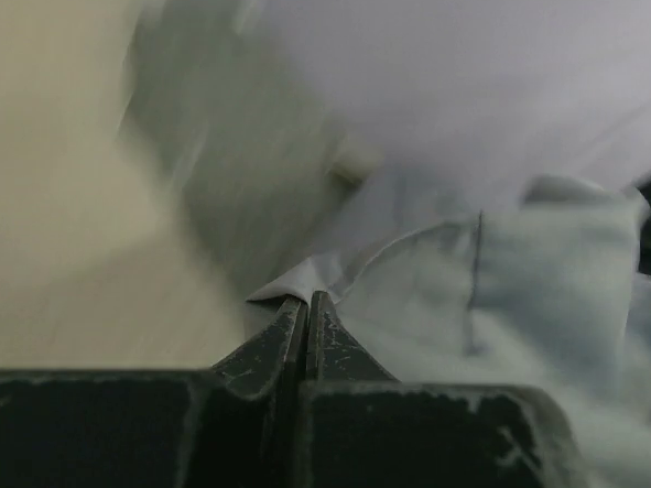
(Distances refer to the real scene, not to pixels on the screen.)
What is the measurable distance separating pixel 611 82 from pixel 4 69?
589mm

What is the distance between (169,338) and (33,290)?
0.206 ft

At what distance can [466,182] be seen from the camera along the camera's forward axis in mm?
635

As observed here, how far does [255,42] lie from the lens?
595mm

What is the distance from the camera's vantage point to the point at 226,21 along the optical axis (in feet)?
1.878

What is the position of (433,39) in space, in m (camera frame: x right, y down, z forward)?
(0.145, -0.275, 0.578)

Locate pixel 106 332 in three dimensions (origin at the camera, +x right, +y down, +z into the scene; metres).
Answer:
(-0.100, 0.040, 0.197)

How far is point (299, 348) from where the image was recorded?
0.096 meters

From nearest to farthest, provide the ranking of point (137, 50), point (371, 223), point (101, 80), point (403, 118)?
point (101, 80)
point (137, 50)
point (371, 223)
point (403, 118)

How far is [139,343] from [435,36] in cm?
54.8

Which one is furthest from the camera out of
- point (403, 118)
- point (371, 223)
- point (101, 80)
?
point (403, 118)

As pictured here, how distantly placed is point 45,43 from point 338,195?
33.5 centimetres

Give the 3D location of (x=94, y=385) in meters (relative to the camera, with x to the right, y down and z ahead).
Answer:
(-0.019, 0.011, 0.035)

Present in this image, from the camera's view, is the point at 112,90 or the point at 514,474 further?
the point at 112,90

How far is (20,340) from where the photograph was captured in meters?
0.173

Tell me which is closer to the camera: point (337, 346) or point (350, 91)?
point (337, 346)

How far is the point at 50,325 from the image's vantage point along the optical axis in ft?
0.603

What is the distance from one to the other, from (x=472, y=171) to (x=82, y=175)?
52.2 cm

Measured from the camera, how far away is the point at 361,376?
3.08 inches

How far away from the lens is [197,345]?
223 millimetres

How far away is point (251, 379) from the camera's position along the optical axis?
7.7cm

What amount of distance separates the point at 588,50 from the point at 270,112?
386 mm

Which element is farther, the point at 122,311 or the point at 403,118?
the point at 403,118
